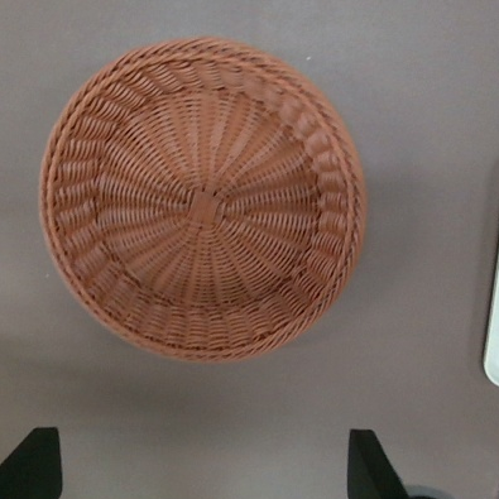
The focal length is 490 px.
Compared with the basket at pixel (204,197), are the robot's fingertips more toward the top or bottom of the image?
bottom

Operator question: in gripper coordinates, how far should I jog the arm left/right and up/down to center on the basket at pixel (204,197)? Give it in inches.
1.0 to the left; 3.1 up

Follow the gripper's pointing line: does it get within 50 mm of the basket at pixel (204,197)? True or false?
false

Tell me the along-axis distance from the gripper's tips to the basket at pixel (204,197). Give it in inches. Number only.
12.9

